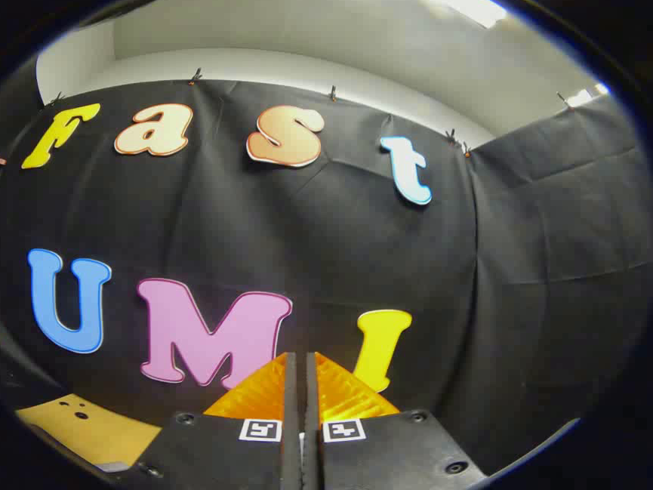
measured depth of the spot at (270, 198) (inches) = 20.5
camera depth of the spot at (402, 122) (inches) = 29.5
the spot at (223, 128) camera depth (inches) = 21.3
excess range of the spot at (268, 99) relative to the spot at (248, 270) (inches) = 4.9
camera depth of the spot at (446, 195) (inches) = 27.7
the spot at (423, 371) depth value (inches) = 23.1
